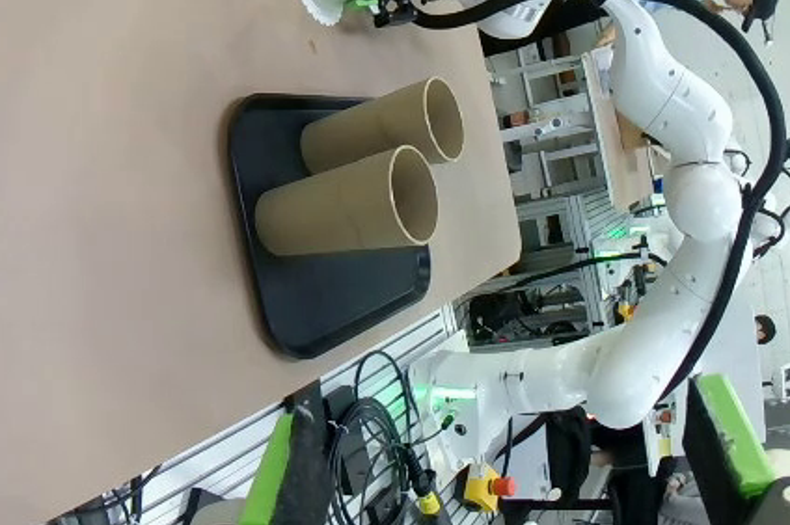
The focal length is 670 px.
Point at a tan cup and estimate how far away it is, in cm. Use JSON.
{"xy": [373, 201], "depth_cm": 54.9}
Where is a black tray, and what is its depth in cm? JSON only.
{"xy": [319, 298], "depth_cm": 68.1}
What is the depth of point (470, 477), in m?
1.180
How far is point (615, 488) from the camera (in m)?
3.032
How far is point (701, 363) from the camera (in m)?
2.487
